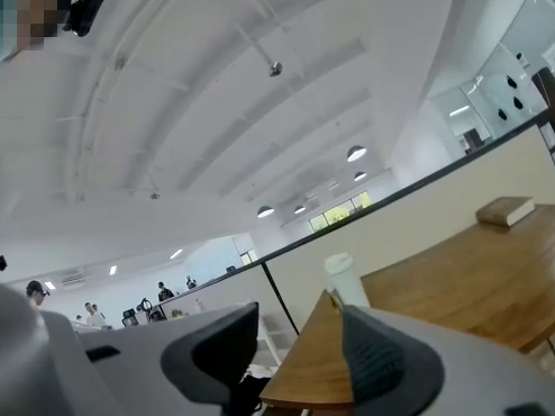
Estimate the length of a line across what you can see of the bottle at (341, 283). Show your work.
Real size ~ 9.3 cm
Edge pixels: (327, 289), (359, 277)
Size in the image = sqrt((359 - 327)**2 + (289 - 277)**2) = 34 px
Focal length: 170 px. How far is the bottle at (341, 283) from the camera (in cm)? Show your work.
Depth = focal length * real size / size in the image = 170 * 9.3 / 34 = 46.5 cm
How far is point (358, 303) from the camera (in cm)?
42.2
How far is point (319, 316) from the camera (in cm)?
57.6
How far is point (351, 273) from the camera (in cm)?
42.9
